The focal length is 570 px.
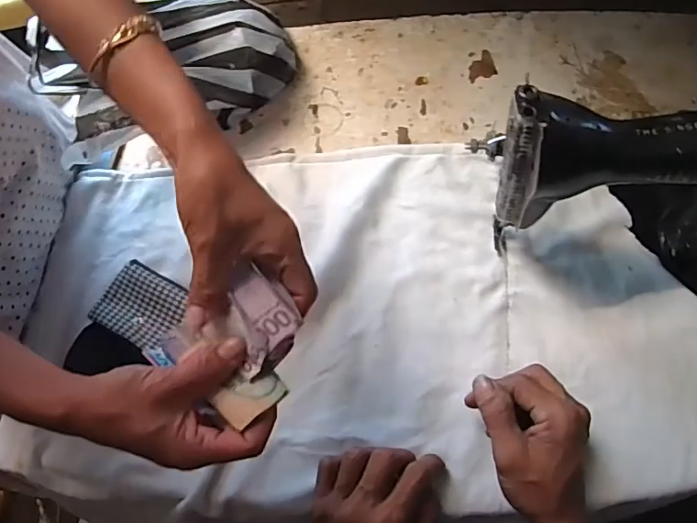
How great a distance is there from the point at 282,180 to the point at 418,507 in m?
0.35

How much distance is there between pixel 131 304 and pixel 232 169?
0.27m

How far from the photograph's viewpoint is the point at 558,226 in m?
0.53

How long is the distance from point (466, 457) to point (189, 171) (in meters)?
0.32

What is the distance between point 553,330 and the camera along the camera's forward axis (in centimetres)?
48.0

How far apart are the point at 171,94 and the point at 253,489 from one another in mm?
324

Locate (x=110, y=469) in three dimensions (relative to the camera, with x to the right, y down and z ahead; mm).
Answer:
(-211, 198, 462)

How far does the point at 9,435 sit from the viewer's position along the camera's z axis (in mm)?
477

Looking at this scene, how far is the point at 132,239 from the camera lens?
576 mm

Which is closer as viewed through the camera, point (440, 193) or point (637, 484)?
point (637, 484)

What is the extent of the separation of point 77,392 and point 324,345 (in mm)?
246

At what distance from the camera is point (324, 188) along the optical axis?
1.868 feet

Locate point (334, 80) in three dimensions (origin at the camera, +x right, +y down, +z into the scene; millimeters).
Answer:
(-14, -215, 649)

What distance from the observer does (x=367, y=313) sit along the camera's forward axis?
20.01 inches

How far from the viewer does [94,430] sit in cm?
29.3

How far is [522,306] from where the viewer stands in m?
0.49

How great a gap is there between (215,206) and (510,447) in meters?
0.26

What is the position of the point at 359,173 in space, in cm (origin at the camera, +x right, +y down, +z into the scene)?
(1.2, -9.0, 57.3)

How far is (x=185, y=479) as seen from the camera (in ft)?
1.46
